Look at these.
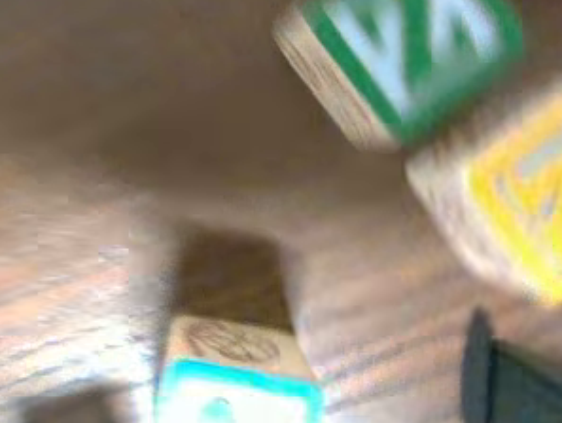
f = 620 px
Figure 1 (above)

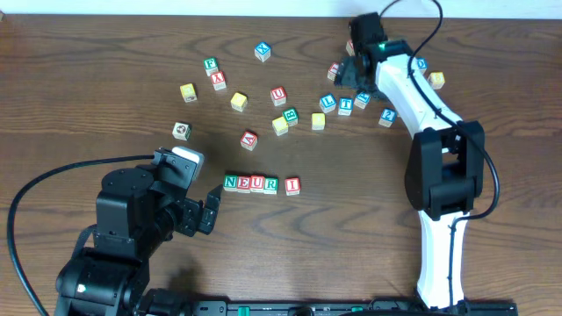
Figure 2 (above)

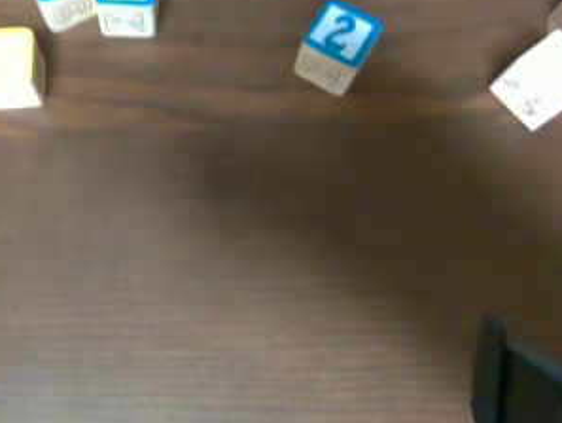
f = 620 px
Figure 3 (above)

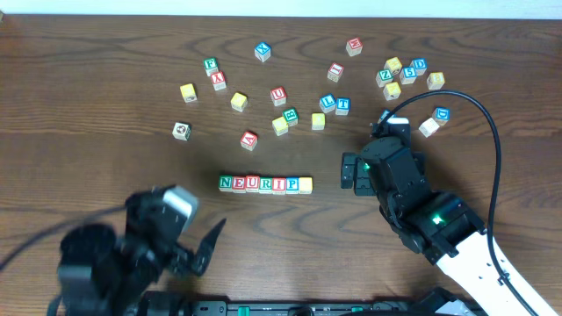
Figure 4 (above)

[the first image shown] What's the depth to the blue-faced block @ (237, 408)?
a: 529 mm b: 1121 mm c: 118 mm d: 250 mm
c
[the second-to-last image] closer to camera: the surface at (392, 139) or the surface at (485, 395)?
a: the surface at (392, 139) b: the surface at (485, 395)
b
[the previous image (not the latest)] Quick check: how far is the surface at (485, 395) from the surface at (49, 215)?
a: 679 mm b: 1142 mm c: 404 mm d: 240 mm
d
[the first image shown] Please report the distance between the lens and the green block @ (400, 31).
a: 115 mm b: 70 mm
a
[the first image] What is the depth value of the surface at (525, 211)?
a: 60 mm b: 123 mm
b
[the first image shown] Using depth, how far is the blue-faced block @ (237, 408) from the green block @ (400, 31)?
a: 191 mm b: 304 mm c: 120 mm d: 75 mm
d
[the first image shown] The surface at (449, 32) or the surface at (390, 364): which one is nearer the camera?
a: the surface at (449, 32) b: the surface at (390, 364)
a
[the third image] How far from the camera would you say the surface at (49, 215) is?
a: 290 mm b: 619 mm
a
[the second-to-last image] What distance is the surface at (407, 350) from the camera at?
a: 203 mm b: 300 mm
b
